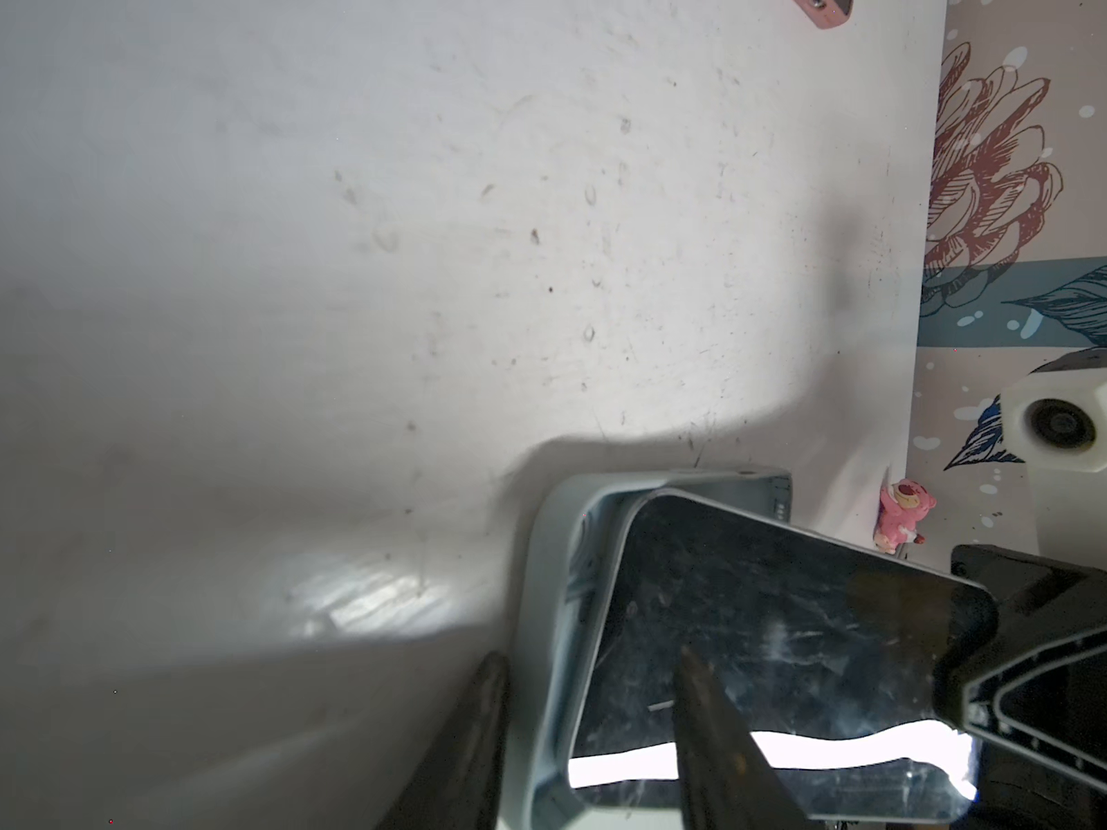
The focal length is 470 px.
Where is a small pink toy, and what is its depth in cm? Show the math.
Position in the image: (907, 503)
Endpoints: (901, 544), (911, 481)
Apparent span = sqrt((911 - 901)**2 + (544 - 481)**2) = 64 px
True span ~ 5.5 cm
Depth = focal length * true span / apparent span = 470 * 5.5 / 64 = 40.4 cm
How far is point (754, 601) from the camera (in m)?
0.118
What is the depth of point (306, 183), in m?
0.062
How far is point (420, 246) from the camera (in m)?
0.074
